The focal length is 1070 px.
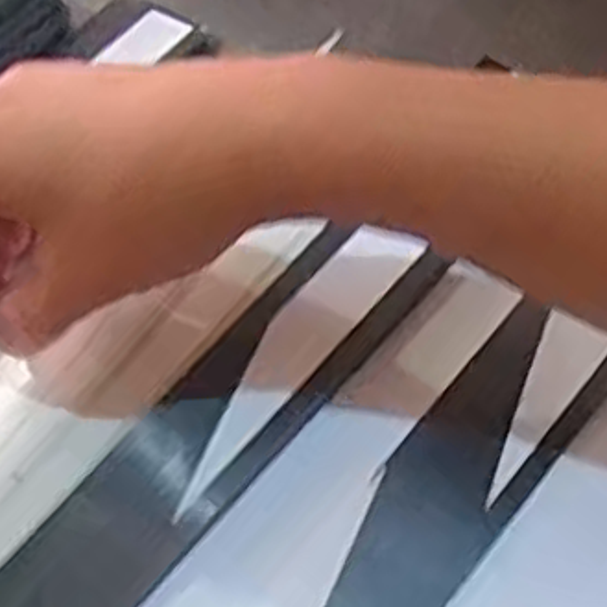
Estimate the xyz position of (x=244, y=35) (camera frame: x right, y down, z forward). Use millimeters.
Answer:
(-24, -110, 443)

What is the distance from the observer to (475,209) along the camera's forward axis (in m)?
0.26

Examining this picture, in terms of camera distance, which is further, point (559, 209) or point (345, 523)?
point (345, 523)

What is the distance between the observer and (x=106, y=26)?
1.456 ft

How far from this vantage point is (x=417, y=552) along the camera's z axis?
0.31 meters

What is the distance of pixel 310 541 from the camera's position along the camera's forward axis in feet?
1.03

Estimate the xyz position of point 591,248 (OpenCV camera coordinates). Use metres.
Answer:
(0.070, -0.014, 0.260)

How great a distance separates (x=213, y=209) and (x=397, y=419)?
0.10 m

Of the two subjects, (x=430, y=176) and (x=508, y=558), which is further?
(x=508, y=558)

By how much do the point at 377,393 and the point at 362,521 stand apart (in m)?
0.04

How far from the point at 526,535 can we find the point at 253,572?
0.08 metres

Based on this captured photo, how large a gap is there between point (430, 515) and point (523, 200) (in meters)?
0.11

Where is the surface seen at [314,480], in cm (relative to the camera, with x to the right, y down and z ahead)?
(0.3, 5.3, 32.2)

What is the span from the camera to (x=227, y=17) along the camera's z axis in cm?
45.1

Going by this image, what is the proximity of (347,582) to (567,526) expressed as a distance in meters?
0.07

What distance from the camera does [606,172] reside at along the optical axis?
0.831ft

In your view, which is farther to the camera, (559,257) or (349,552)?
(349,552)

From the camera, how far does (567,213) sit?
25.7 cm

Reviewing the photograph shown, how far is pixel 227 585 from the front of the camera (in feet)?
1.01

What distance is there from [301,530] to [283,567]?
0.48 inches

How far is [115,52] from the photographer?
43.5cm
